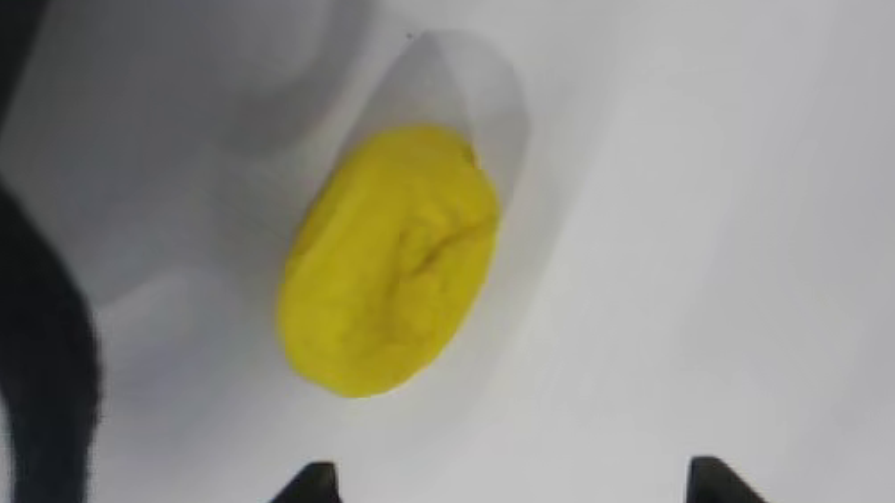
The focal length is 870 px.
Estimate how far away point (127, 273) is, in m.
0.254
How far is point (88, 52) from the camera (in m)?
0.241
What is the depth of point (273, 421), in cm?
26.3
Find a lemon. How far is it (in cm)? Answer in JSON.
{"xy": [389, 263], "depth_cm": 21.6}
